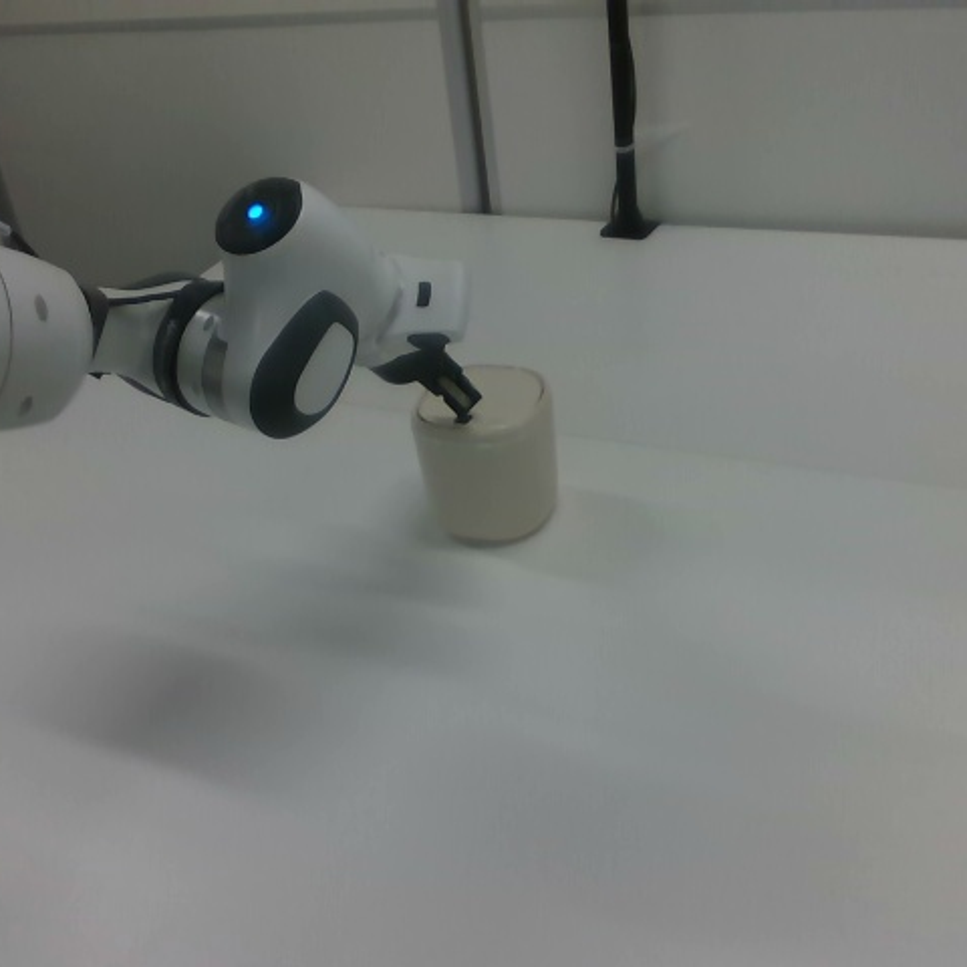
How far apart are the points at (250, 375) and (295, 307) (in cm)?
5.8
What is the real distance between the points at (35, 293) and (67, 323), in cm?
2.5
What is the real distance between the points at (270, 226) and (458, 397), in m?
0.27
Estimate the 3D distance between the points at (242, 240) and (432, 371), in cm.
23.7
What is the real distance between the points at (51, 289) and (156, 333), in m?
0.21
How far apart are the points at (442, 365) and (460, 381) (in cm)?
7.5
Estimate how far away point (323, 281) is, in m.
0.87
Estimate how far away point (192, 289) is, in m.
0.92
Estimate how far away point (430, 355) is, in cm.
101.5
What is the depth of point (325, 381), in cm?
88.6
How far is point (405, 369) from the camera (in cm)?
101.1
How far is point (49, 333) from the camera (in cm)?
67.8
